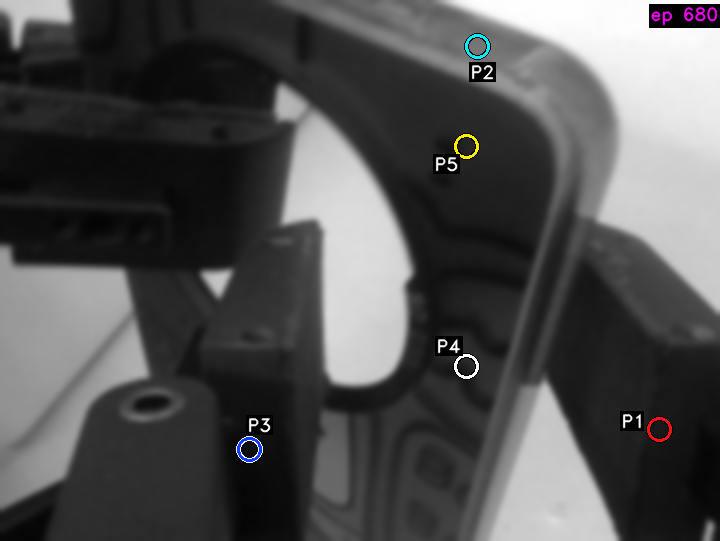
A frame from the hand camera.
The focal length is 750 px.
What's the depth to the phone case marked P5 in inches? 3.2 inches
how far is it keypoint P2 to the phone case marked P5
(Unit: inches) 0.4 inches
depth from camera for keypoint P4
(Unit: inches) 3.7 inches
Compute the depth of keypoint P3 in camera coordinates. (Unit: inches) 2.9 inches
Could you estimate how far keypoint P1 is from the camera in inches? 3.0 inches
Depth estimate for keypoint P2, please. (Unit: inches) 3.2 inches
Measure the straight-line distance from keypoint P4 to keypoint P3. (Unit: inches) 1.2 inches
